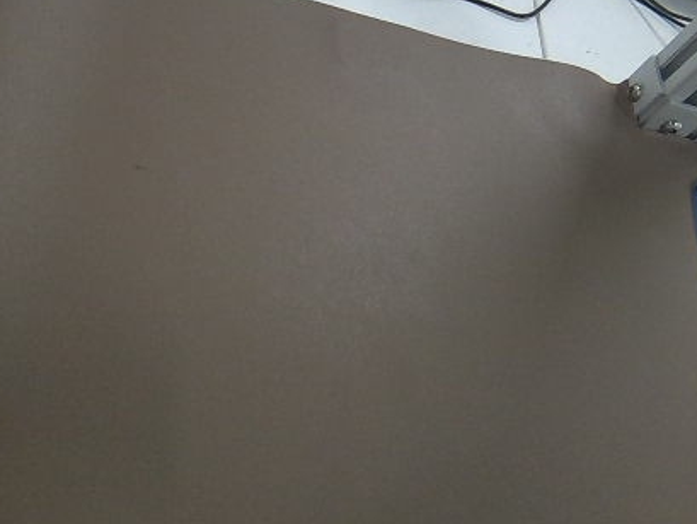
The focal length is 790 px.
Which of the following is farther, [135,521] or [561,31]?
[561,31]

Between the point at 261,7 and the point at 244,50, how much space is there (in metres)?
0.029

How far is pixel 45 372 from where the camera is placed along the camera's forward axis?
255 millimetres

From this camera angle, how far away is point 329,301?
1.004 ft

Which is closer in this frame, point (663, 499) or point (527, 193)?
point (663, 499)

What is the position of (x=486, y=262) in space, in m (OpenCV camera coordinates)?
(0.059, 0.000, 0.344)

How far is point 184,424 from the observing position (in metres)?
0.264

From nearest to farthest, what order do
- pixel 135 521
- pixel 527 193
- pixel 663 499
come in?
pixel 135 521, pixel 663 499, pixel 527 193

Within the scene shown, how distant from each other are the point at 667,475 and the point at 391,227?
0.490ft

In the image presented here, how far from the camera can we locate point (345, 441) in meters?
0.282

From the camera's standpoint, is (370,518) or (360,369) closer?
(370,518)

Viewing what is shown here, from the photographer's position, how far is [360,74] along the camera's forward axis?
368mm

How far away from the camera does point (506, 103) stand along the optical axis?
0.396 m

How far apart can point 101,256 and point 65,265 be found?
0.013m

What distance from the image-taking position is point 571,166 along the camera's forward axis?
39.1cm

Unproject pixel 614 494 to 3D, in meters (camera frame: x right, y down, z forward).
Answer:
(0.103, 0.090, 0.313)

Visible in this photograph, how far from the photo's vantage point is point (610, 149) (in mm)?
407

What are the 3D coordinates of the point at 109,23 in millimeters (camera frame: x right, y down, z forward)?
(-101, -101, 329)

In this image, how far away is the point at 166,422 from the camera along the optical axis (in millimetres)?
262

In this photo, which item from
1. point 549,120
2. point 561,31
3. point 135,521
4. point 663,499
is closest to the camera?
point 135,521

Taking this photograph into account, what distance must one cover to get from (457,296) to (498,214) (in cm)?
5.2

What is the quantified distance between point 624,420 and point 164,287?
194 millimetres

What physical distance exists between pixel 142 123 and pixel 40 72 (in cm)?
4.4
